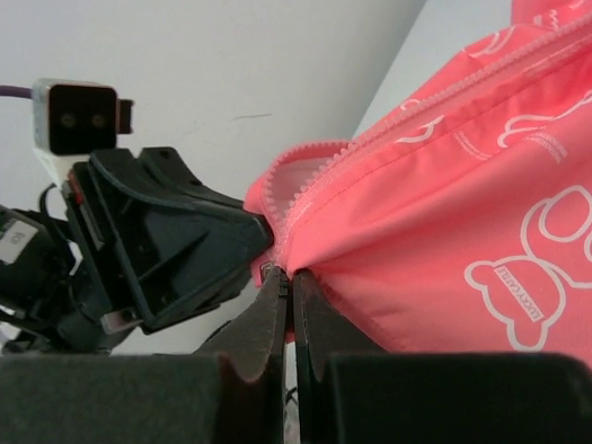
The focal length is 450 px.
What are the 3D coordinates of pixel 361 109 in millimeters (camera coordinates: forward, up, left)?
(867, 221, -129)

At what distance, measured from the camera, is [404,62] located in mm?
761

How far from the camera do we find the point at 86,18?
695 millimetres

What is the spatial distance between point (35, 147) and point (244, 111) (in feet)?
1.821

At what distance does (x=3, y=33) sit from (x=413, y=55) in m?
0.650

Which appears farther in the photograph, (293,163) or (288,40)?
(288,40)

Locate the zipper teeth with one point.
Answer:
(374, 133)

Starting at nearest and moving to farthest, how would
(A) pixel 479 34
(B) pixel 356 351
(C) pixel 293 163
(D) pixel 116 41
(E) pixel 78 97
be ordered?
(B) pixel 356 351 → (C) pixel 293 163 → (E) pixel 78 97 → (A) pixel 479 34 → (D) pixel 116 41

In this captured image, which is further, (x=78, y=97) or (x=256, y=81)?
(x=256, y=81)

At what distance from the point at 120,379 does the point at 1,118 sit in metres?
0.810

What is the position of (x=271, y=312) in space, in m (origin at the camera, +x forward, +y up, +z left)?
(0.102, -0.021, 0.006)

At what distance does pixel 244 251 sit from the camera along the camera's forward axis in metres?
0.201

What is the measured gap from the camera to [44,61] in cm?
68.5

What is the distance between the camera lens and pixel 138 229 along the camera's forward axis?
0.787ft

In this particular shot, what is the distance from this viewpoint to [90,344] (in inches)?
12.74

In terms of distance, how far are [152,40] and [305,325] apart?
29.86 inches

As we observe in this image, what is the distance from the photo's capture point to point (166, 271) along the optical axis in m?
0.233

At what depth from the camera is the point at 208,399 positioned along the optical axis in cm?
3.3
